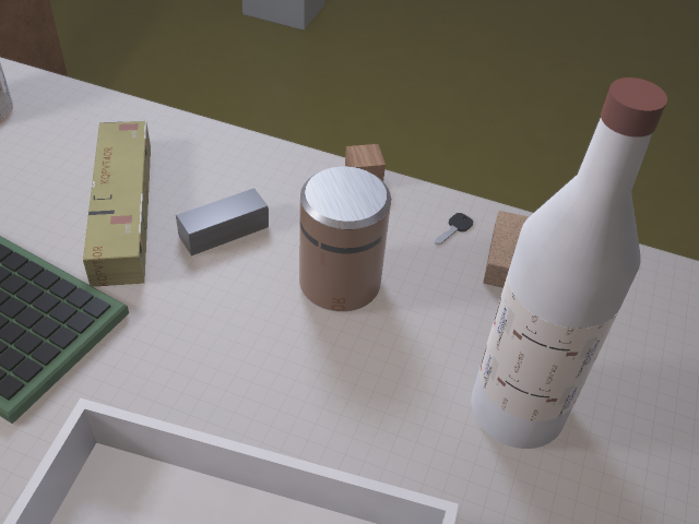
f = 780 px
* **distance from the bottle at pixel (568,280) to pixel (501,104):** 2.075 m
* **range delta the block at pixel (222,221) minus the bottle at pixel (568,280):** 0.248 m
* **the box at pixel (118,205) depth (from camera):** 0.716 m
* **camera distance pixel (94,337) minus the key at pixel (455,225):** -0.127 m
